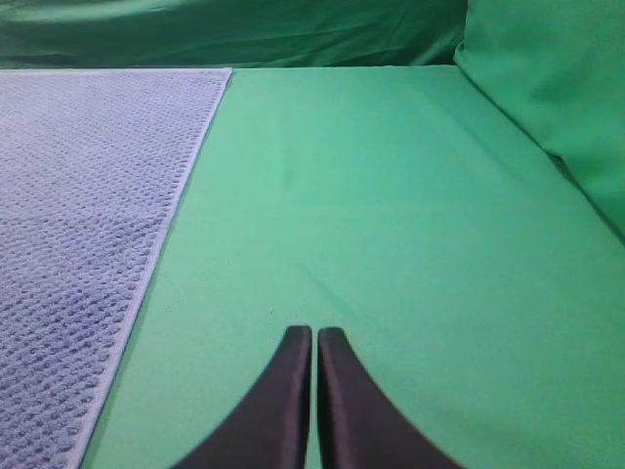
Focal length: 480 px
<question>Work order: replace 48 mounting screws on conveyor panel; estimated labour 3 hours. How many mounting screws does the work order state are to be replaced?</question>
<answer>48 mounting screws</answer>
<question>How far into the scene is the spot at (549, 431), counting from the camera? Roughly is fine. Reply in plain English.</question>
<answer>I'd estimate 9 inches.</answer>
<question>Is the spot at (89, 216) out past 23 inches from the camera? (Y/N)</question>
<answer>N</answer>
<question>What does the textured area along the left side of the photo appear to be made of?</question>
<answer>A textured fabric</answer>
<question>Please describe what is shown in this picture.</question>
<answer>The picture shows a smooth green surface with raised green areas at the back and right, a speckled grey textured area on the left, and two dark, pointed gripper fingers at the bottom.</answer>
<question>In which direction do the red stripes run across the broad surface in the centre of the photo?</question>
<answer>The broad surface in the centre has no red stripes; it is plain green.</answer>
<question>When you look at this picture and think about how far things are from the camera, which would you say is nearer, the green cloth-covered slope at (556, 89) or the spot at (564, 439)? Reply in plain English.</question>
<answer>It looks like the spot at (564, 439) is nearer.</answer>
